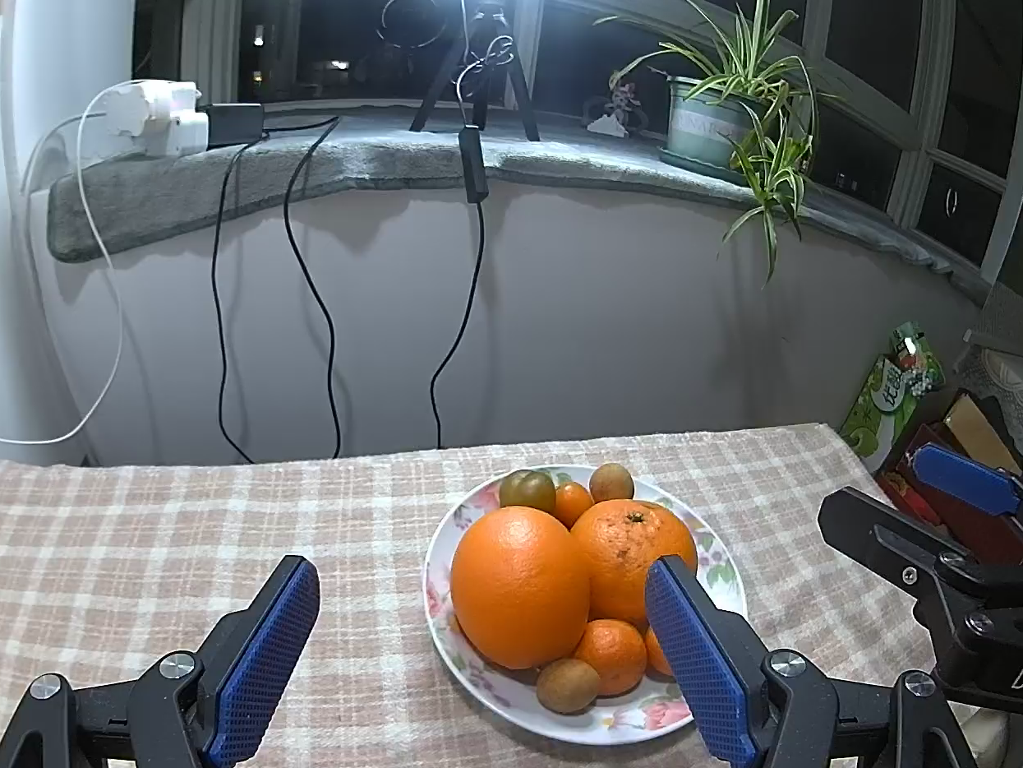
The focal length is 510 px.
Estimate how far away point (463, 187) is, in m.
0.419
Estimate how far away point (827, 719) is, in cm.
5.5
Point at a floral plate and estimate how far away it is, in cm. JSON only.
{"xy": [654, 709], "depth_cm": 20.1}
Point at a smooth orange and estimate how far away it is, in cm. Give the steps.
Pixel: (517, 568)
Edges: (452, 594), (588, 579)
Size in pixels = √((588 − 452)² + (594 − 579)²) = 137 px
True size ≈ 6.1 cm
Distance from the camera = focal length × true size ÷ size in pixels = 510 × 6.1 ÷ 137 = 22.7 cm
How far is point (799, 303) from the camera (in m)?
0.579
